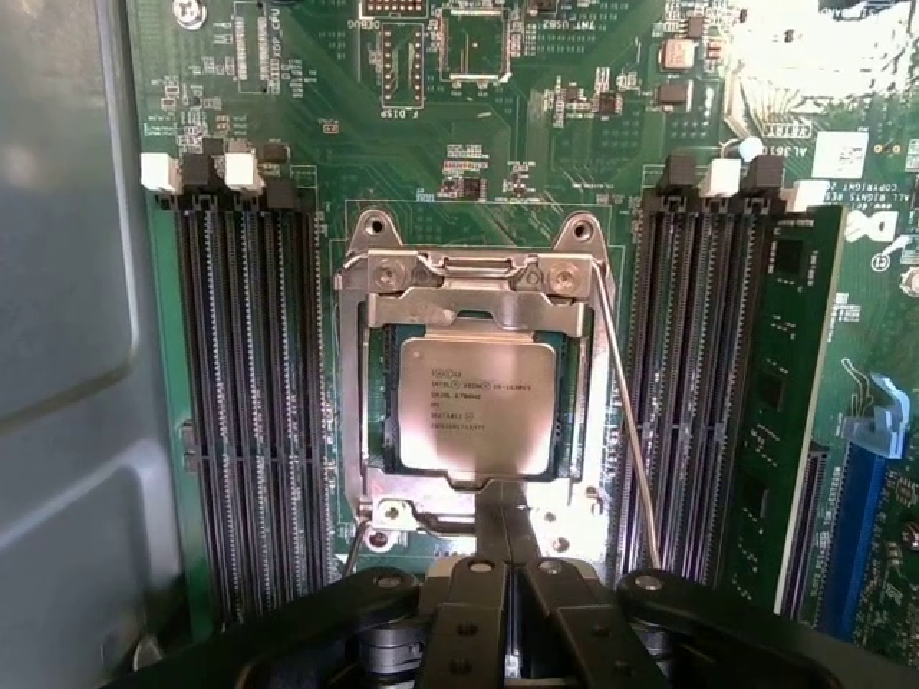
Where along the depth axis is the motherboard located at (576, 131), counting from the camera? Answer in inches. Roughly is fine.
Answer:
6 in
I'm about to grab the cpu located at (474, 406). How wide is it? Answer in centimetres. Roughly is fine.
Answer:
4 cm
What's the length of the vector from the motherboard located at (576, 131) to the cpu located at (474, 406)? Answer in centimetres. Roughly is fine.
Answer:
8 cm
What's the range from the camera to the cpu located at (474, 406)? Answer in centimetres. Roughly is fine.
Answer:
16 cm
